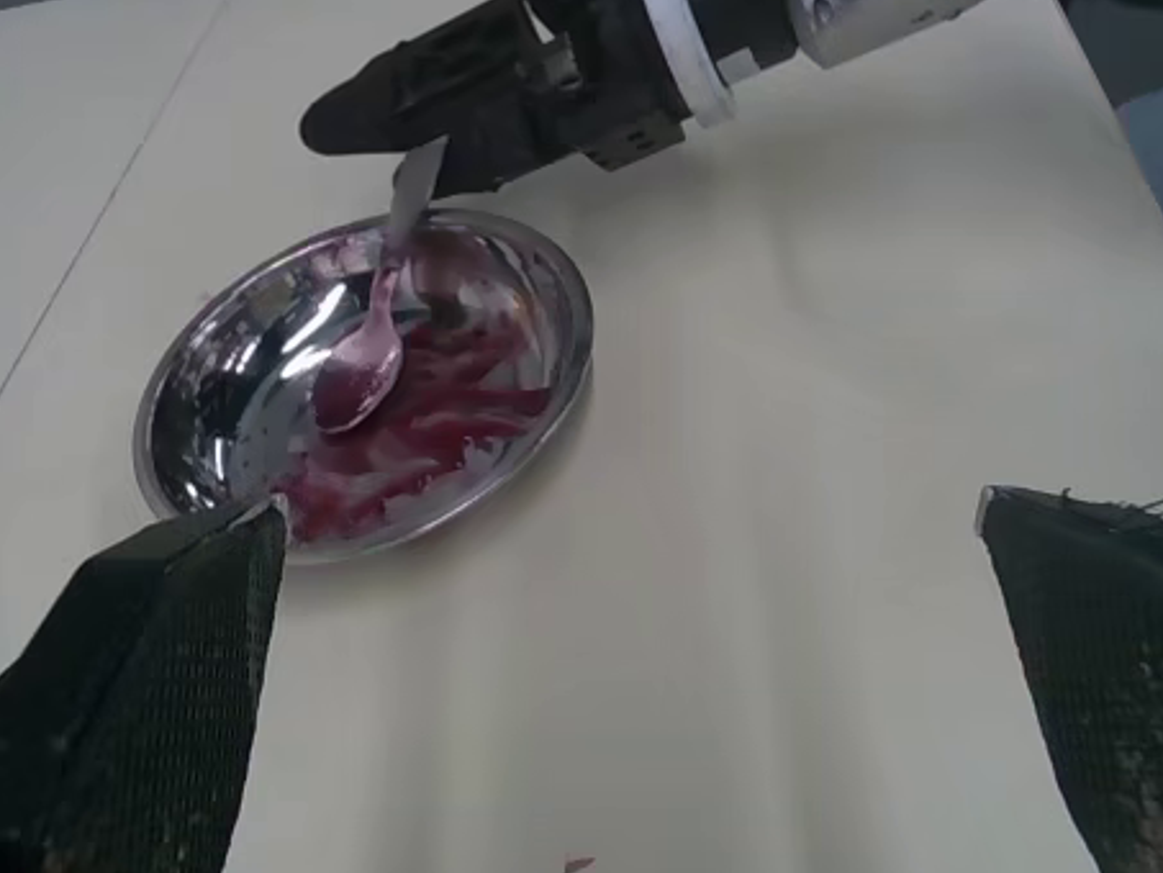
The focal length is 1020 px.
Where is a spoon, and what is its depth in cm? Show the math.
Pixel: (363, 347)
Opposite edges: (335, 433), (448, 143)
Size in pixels = √((448 - 335)² + (433 - 143)²) = 311 px
Real size ≈ 9.4 cm
Distance = focal length · real size / size in pixels = 1020 · 9.4 / 311 = 30.8 cm
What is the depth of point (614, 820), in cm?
21.5
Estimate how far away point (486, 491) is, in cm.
25.4
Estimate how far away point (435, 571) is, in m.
0.269
